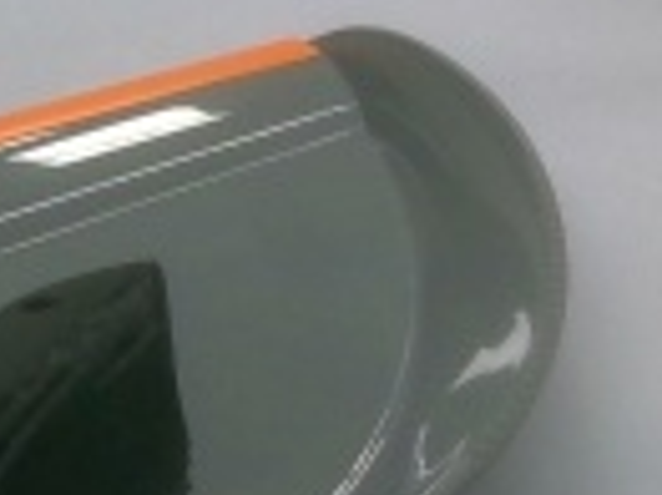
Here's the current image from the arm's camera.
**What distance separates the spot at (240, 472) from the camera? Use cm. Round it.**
18 cm.

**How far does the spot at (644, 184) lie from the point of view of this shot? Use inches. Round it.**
9 in.

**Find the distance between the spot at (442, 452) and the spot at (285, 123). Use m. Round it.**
0.09 m.

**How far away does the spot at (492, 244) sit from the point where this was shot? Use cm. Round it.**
21 cm.

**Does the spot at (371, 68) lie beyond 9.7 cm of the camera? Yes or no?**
Yes.

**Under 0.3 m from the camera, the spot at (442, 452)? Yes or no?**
Yes.

